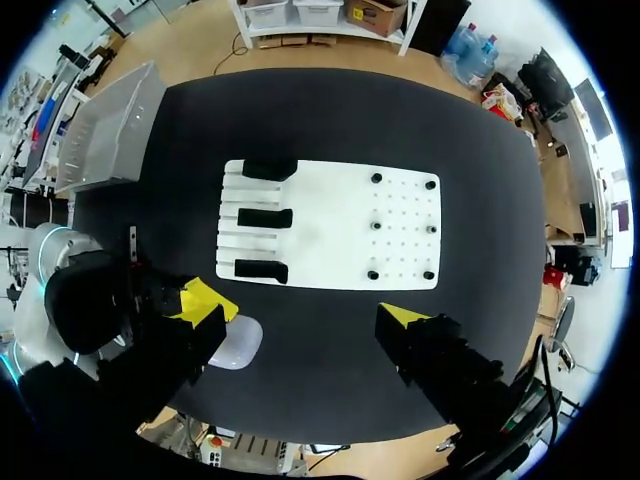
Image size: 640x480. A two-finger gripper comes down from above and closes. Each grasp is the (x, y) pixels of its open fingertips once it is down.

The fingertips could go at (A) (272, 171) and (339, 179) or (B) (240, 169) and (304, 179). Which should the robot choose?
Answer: B

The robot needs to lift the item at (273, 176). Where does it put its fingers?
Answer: [[270, 191], [273, 156]]

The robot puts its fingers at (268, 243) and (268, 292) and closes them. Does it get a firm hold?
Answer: Yes

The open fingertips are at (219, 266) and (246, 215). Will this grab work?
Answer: No

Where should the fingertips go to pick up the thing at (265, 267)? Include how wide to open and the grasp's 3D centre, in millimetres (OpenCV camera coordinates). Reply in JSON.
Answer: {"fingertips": [[263, 285], [265, 250]], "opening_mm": 42, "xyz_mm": [-51, 42, 245]}

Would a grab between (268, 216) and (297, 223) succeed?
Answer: No

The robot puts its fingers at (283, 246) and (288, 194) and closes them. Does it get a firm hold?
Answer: Yes

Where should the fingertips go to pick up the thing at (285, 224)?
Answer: [[266, 237], [269, 202]]

